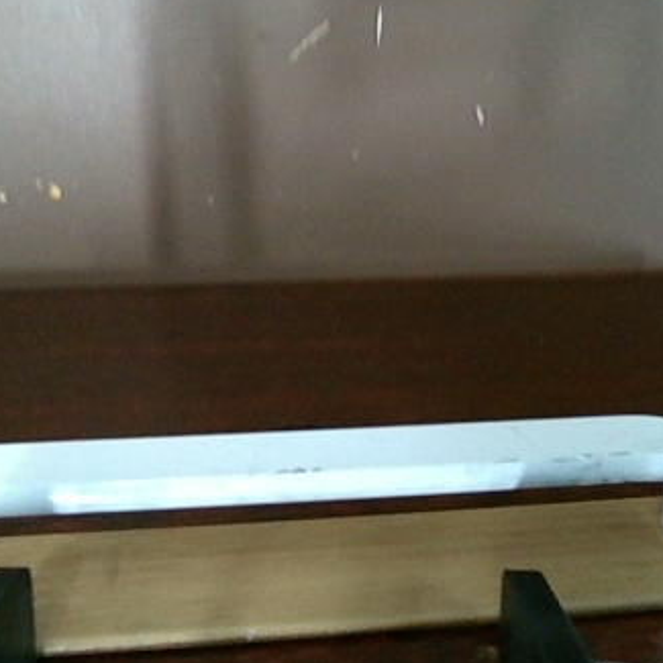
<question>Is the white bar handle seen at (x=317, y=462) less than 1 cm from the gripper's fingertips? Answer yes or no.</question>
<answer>no</answer>
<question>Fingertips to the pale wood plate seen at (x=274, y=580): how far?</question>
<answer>It measures 0.2 cm.</answer>
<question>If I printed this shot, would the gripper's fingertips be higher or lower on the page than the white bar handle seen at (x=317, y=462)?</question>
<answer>In the shot, the gripper's fingertips appear lower than the white bar handle seen at (x=317, y=462).</answer>
